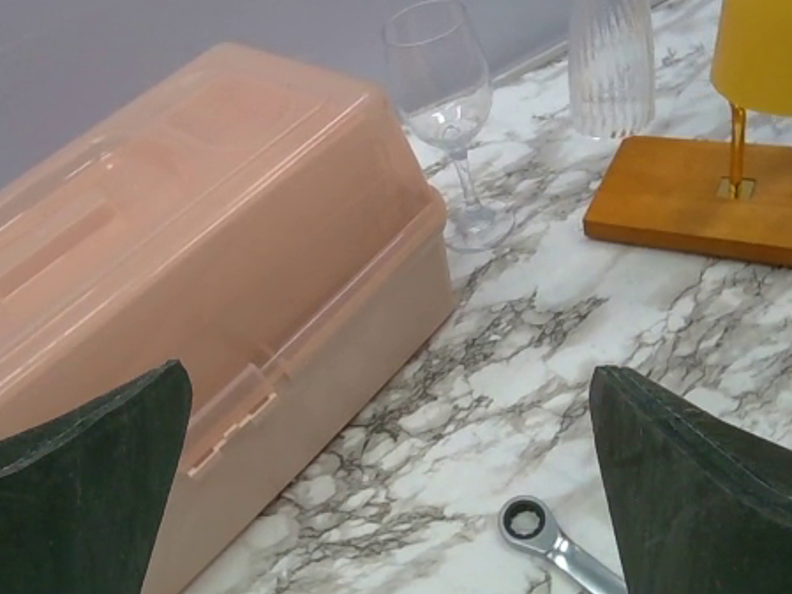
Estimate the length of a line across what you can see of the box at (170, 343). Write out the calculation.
Real size ≈ 26.5 cm
Edge pixels: (12, 186), (298, 471)
Size in pixels = √((298 − 12)² + (471 − 186)²) = 404 px
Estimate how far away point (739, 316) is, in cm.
49.0
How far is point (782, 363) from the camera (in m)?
0.46
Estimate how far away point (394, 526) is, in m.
0.45
